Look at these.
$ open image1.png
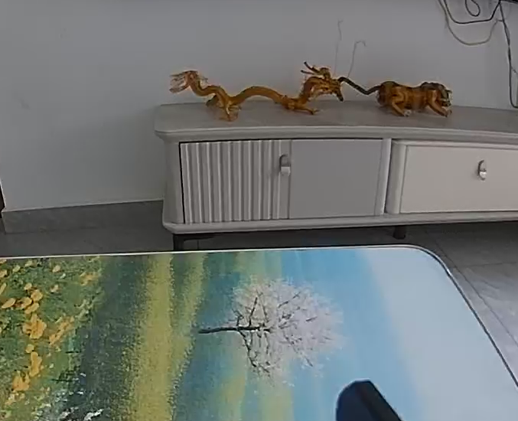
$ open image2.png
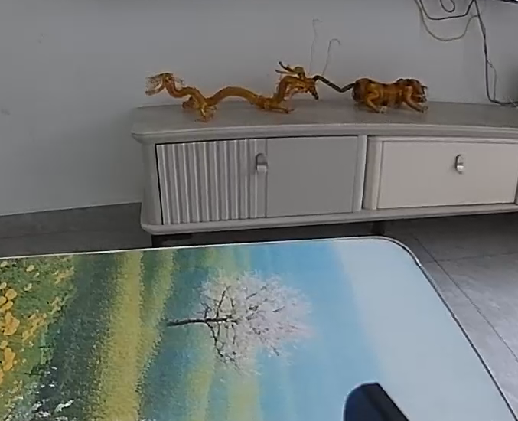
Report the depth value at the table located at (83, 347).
Approximately 1.1 feet.
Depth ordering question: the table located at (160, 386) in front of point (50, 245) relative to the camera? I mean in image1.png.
yes
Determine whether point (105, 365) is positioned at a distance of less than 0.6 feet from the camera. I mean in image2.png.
no
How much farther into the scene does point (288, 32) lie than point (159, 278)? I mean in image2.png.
Looks like 3.1 feet.
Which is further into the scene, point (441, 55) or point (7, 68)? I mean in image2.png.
Looks like point (441, 55).
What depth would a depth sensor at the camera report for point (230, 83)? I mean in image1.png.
I'd say 4.6 feet.
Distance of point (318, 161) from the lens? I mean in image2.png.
Roughly 4.2 feet from the viewpoint.
